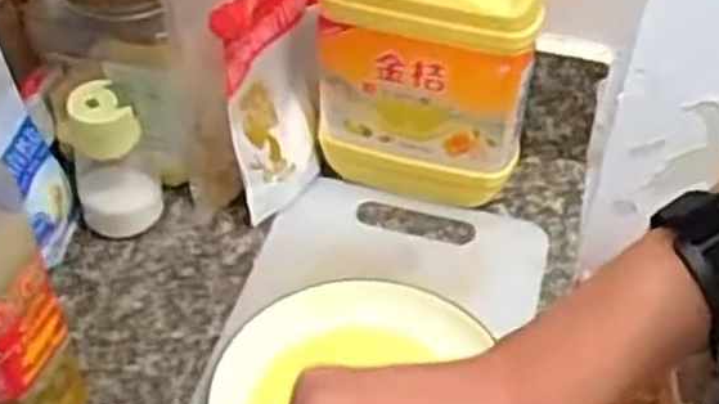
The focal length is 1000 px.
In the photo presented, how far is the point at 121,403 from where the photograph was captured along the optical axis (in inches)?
24.80

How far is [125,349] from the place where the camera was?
65.8 centimetres

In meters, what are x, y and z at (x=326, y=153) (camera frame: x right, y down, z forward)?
(-0.025, -0.036, 0.761)

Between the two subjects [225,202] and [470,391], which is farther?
[225,202]

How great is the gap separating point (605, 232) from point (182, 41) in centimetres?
81.7

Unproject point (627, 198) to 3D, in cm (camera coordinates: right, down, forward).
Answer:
(35.8, -0.4, 132.7)

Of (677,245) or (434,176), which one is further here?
(434,176)

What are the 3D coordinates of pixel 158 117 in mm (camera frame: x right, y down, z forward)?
(-142, -60, 715)

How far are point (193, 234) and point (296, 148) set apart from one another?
9.8cm

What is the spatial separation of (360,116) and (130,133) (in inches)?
6.31

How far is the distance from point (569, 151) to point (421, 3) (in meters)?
0.22

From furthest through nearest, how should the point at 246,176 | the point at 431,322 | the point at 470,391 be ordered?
the point at 246,176 > the point at 431,322 > the point at 470,391

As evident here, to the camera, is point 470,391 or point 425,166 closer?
point 470,391

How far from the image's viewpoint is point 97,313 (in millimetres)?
677

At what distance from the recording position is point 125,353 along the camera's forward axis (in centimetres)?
65.7

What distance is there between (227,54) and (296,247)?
15.3 centimetres

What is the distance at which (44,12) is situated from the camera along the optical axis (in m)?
0.68

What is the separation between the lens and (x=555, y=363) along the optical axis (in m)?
0.37

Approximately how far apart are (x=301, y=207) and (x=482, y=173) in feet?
0.45

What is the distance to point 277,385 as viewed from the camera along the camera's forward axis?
2.066ft

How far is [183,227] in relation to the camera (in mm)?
744

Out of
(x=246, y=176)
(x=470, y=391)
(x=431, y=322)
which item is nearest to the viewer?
(x=470, y=391)

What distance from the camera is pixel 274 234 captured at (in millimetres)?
721
